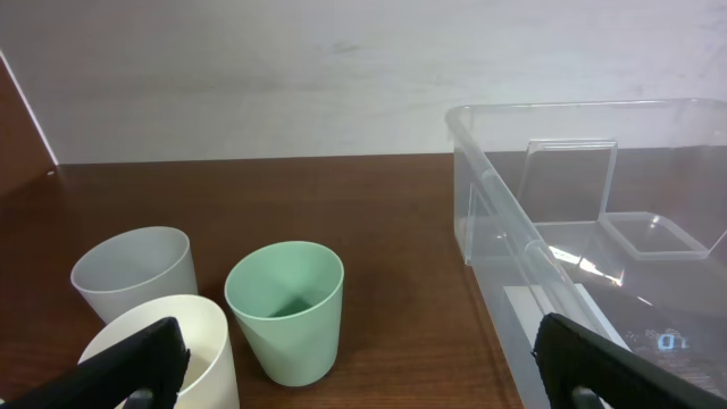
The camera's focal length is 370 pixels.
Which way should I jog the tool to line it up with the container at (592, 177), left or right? right
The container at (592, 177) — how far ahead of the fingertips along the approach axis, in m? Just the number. 0.305
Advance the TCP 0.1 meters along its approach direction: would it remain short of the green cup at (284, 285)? Yes
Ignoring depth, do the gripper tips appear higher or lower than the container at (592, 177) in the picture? Lower
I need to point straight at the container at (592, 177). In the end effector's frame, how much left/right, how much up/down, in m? right by 0.251; down by 0.077
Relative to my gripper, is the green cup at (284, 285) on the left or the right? left
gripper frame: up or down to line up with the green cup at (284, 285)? down
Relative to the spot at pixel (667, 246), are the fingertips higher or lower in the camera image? Lower
